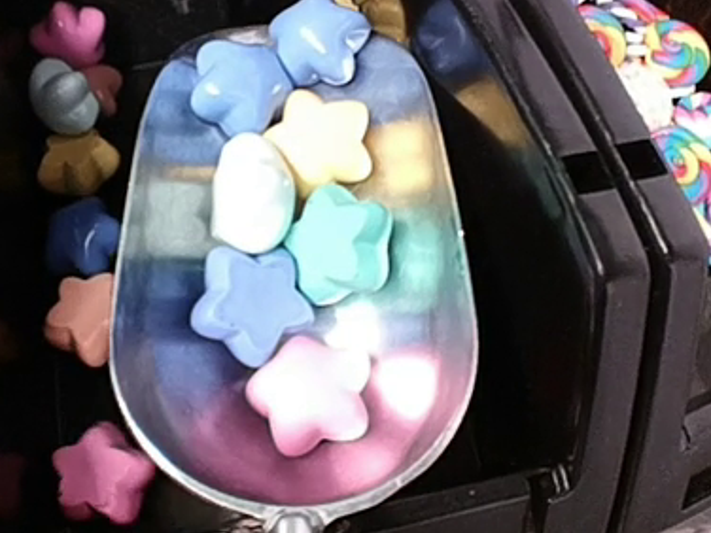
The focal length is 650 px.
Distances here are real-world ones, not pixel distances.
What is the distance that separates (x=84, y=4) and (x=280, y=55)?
73mm

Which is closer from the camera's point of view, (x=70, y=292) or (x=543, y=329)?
(x=543, y=329)

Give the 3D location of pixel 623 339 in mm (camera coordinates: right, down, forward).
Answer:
(39, 11, 88)

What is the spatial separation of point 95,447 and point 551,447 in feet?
0.302

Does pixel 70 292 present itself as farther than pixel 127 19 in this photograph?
No

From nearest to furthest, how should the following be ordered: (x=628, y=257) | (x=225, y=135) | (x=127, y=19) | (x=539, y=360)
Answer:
(x=628, y=257) < (x=539, y=360) < (x=225, y=135) < (x=127, y=19)

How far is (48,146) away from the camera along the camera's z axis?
0.160 meters

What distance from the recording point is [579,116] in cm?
9.8

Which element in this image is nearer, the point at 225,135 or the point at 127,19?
the point at 225,135

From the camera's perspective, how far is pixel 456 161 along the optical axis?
12.8 cm

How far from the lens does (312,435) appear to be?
104 millimetres

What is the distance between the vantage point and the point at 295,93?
13.4 cm

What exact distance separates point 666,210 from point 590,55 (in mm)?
31

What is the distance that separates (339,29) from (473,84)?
0.038 metres

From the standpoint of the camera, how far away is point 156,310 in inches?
4.12

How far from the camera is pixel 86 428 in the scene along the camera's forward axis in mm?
141

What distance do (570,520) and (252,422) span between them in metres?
0.057

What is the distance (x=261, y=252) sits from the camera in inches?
4.74

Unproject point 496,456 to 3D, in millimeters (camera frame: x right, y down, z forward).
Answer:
(30, 40, 131)

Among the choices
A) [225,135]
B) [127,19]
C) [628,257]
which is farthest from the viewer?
[127,19]

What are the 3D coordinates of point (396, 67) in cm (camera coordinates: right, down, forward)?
(0.9, -4.3, 13.5)

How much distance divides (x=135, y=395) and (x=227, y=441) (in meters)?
0.017

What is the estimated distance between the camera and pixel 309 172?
127 millimetres
